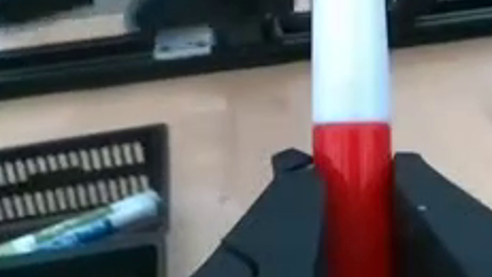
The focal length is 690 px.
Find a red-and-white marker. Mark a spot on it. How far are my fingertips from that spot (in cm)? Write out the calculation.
Where the fingertips would meet: pixel (346, 181), depth ~ 11.0 cm
Red-and-white marker: pixel (346, 99), depth ~ 10.3 cm
Forward = object depth - fingertip depth = 10.3 - 11.0 = -0.7 cm
Right of the fingertips ~ -0.1 cm
Down from the fingertips ~ -1.3 cm
Straight-line distance = sqrt(forward**2 + right**2 + down**2) = sqrt((-0.7)**2 + (-0.1)**2 + (-1.3)**2) = 1.5 cm
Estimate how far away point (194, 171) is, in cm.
48.8
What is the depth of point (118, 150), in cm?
44.4
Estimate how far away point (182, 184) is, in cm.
47.6
